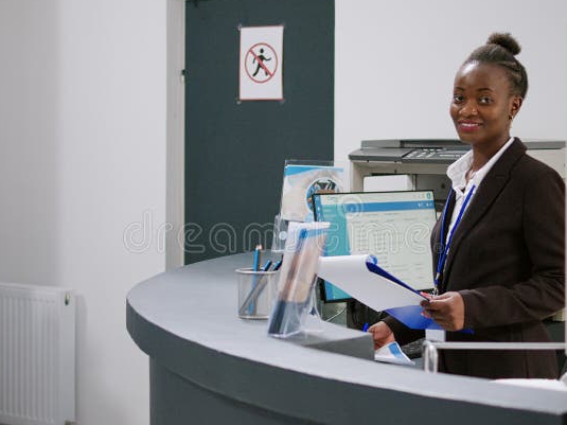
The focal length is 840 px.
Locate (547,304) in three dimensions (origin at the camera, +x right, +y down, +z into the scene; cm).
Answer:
(55, 19, 176)

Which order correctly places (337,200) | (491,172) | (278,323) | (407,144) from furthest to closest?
(407,144), (337,200), (491,172), (278,323)

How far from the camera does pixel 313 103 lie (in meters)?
3.85

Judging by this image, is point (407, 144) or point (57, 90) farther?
point (57, 90)

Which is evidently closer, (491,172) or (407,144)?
(491,172)

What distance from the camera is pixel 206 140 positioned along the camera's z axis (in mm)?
4071

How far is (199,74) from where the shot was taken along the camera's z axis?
13.3 feet

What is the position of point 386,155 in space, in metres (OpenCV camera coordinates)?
(0.33, -0.18, 2.71)

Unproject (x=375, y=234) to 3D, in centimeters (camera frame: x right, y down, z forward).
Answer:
(27, 7, 247)

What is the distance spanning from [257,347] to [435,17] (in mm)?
2268

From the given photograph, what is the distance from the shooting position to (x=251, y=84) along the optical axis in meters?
3.98

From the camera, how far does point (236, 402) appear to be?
148cm

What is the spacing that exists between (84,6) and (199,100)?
0.73m

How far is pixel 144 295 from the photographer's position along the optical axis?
2021 mm

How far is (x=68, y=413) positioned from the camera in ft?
13.5

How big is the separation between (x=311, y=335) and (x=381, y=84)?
2.09 meters

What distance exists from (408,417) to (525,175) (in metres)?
0.85

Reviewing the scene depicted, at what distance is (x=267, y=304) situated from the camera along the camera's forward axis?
173 cm

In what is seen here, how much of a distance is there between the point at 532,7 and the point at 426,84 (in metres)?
0.49

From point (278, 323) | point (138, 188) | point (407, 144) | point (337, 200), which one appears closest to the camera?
point (278, 323)

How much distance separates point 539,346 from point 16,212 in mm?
3394

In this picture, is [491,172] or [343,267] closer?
[343,267]

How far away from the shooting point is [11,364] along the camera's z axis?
13.7 ft
